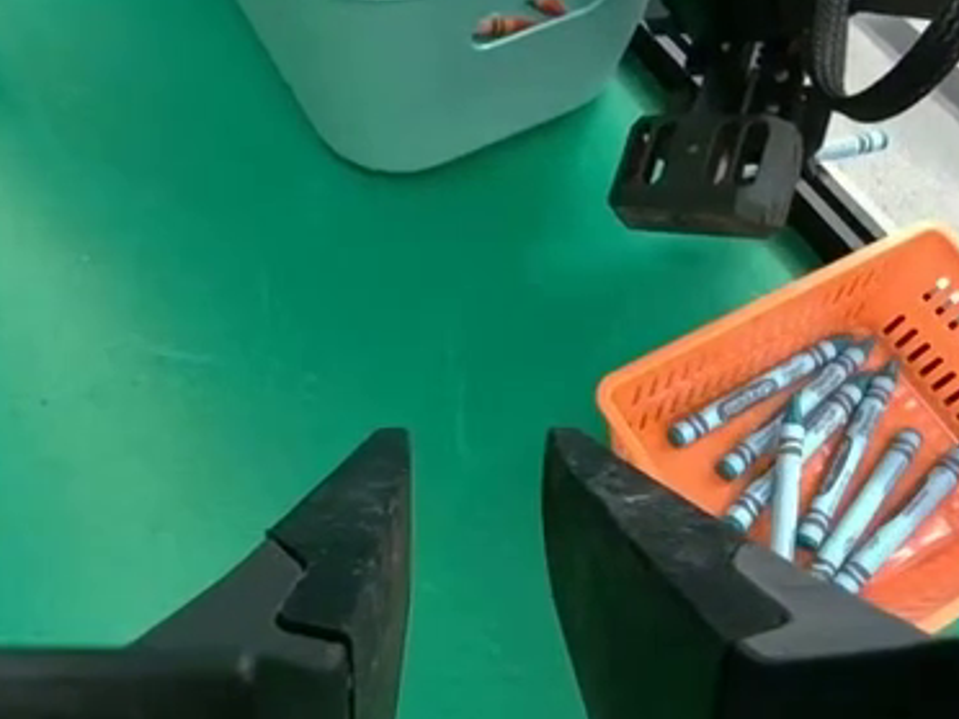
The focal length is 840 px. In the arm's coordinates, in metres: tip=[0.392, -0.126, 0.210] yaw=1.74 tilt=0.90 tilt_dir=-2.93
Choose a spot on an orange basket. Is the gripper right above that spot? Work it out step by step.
Orange basket: pixel (937, 403)
Spot straight below the gripper: (473, 698)
Error right in the image ~ 0.185 m
Error up in the image ~ 0.105 m
Image right, in the arm's axes = (cos(yaw), sin(yaw)) = (cos(1.74), sin(1.74)) = (-0.168, 0.986)
Image up, in the arm's axes = (-sin(yaw), cos(yaw)) = (-0.986, -0.168)
Move = error right * image right + error up * image up = 0.185 * (-0.168, 0.986) + 0.105 * (-0.986, -0.168) = (-0.135, 0.165) m
New position = tip + move = (0.392, -0.126) + (-0.135, 0.165) = (0.257, 0.039) m
Distance to move = sqrt((-0.135)**2 + 0.165**2) = 0.213 m
Lined up (within 0.02 m)? 0.213 >= 0.02, so no
